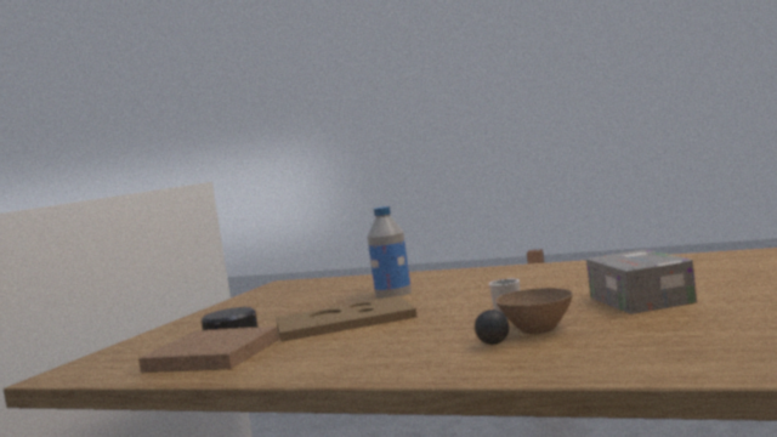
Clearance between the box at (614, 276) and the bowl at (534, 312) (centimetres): 7.4
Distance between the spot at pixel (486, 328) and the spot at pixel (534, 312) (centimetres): 6.4
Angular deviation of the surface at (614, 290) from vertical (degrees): 0
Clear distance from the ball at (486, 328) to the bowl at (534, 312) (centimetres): 1.0
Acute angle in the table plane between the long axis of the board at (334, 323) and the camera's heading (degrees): 79
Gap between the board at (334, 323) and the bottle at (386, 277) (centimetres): 6.5
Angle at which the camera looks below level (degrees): 5
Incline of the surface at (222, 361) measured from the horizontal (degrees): 89
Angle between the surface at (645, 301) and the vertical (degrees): 0
